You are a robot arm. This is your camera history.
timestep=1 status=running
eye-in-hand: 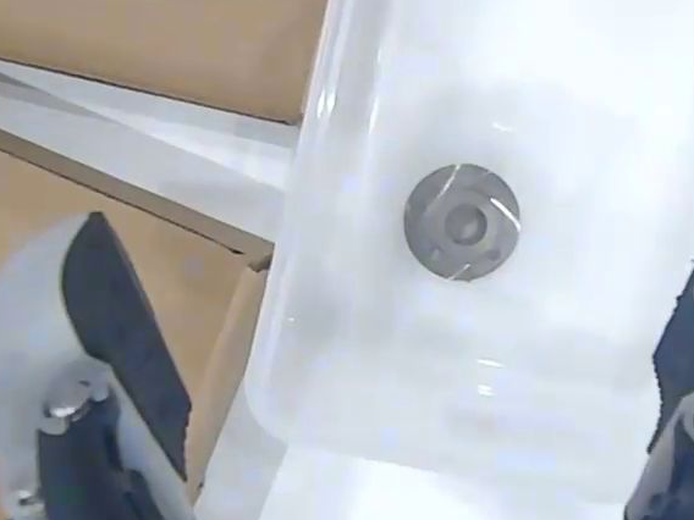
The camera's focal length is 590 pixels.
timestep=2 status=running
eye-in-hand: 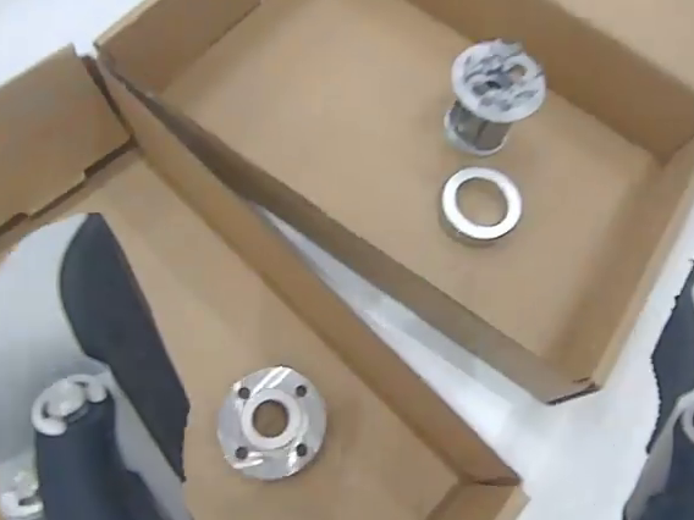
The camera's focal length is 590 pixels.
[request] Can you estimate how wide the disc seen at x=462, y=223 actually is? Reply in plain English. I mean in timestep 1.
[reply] For the disc seen at x=462, y=223, the width is 5.3 cm.
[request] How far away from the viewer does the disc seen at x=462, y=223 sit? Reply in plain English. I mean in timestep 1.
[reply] The disc seen at x=462, y=223 is at a depth of 26.8 cm.
